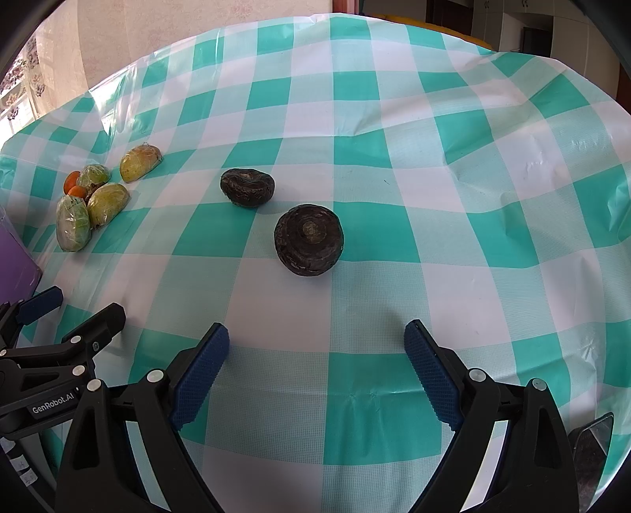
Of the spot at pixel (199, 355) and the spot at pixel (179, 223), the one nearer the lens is the spot at pixel (199, 355).
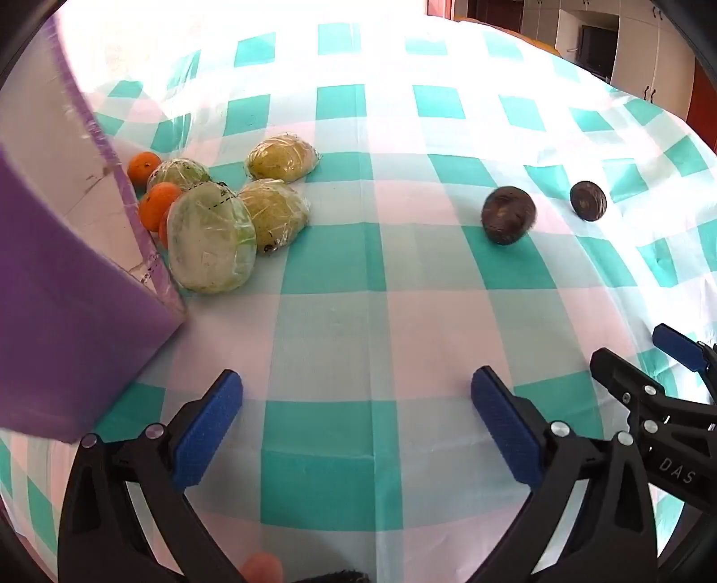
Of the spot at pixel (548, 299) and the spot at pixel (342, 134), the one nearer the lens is the spot at pixel (548, 299).
